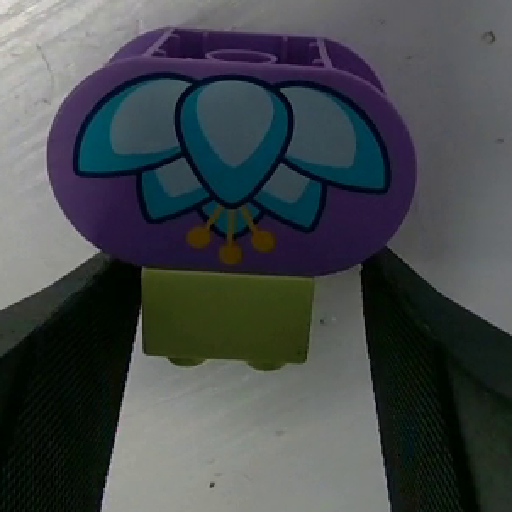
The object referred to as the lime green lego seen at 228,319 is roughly 3 cm long.
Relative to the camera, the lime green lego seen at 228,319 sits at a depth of 12 cm.
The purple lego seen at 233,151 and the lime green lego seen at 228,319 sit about 3 cm from each other.
